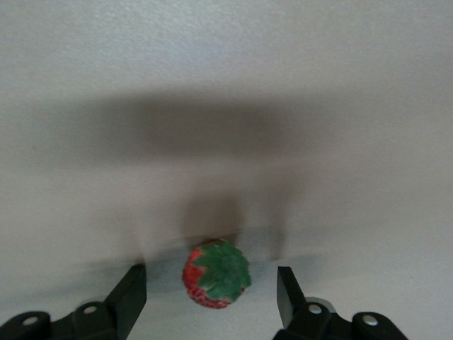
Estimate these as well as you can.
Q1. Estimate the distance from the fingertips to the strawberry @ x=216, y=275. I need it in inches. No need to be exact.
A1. 2

